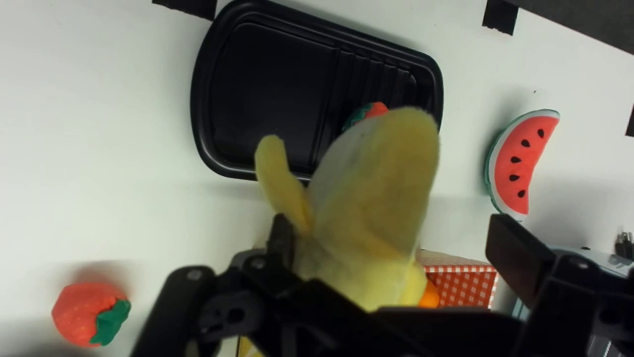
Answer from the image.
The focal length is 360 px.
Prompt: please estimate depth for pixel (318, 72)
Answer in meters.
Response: The camera is 0.353 meters from pixel (318, 72).

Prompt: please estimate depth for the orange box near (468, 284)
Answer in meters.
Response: The camera is 0.408 meters from the orange box near (468, 284).

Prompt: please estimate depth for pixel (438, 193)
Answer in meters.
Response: The camera is 0.455 meters from pixel (438, 193).

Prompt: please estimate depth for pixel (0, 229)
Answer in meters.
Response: The camera is 0.295 meters from pixel (0, 229).

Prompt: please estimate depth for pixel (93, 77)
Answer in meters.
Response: The camera is 0.292 meters from pixel (93, 77).

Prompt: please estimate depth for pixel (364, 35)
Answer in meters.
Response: The camera is 0.339 meters from pixel (364, 35).

